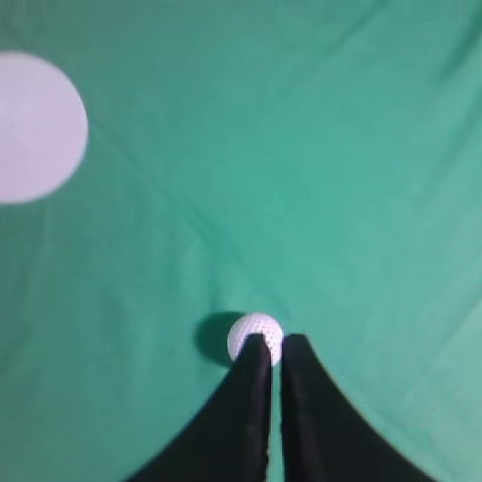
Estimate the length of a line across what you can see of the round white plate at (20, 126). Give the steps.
Actual size ≈ 13.4 cm
Opposite edges: (20, 52), (20, 202)
Size in the image = 202 - 52 = 150 px
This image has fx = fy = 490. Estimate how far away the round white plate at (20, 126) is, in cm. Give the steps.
Distance = focal length * actual size / size in the image = 490 * 13.4 / 150 = 43.8 cm
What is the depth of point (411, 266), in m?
0.394
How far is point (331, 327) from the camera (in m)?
0.382
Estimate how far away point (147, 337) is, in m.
0.380
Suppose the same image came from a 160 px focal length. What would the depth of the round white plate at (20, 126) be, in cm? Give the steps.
Distance = focal length * actual size / size in the image = 160 * 13.4 / 150 = 14.3 cm
